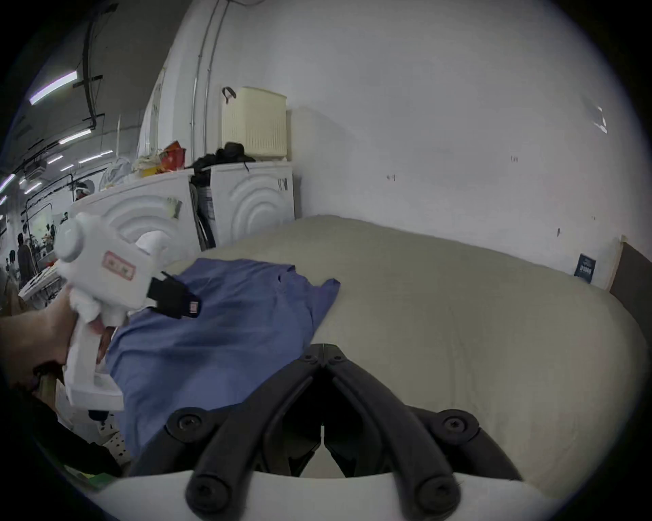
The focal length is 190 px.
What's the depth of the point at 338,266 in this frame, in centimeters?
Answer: Around 54.6 centimeters
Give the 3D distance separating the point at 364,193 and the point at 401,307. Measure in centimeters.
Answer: Around 84.9 centimeters
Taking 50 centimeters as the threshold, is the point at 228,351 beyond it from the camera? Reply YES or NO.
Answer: NO
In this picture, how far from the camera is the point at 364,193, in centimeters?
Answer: Around 106.2 centimeters
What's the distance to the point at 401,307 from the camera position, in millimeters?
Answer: Around 369 millimeters
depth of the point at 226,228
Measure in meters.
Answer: Around 0.846 meters
